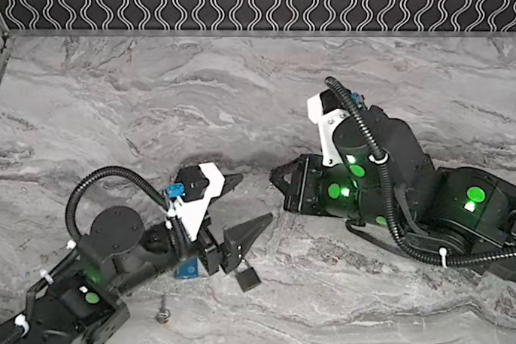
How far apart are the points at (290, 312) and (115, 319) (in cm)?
33.2
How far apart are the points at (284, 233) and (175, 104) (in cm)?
33.9
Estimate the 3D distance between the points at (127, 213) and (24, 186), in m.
0.46
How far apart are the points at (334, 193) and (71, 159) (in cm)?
59.7
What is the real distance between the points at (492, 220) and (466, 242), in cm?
3.0
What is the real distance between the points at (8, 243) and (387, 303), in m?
0.62
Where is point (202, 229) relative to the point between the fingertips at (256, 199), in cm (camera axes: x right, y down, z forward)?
-6.5, 2.1, -7.8
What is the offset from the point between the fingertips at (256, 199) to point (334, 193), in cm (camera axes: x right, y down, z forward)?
7.7, -3.2, -14.3
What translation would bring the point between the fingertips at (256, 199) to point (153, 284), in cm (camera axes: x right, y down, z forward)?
-12.4, 8.8, -6.7
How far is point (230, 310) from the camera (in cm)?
85.9
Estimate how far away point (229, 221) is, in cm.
94.6
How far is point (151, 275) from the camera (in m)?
0.66
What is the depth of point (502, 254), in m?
0.45
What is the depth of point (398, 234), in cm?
51.8
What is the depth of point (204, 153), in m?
1.03
